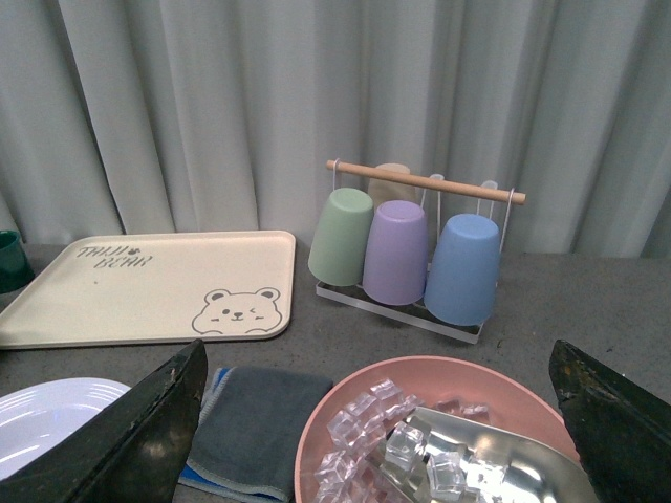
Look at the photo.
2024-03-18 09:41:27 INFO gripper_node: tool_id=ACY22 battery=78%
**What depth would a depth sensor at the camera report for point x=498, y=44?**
It's 556 millimetres away.

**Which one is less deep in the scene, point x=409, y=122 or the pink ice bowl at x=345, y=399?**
Should be the pink ice bowl at x=345, y=399.

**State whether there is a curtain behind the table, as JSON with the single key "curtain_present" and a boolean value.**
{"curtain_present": true}

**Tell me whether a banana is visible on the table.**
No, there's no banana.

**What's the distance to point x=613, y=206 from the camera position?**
664 millimetres from the camera.

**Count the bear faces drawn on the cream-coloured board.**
One bear face.

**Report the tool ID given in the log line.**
The tool ID in the log line is ACY22.

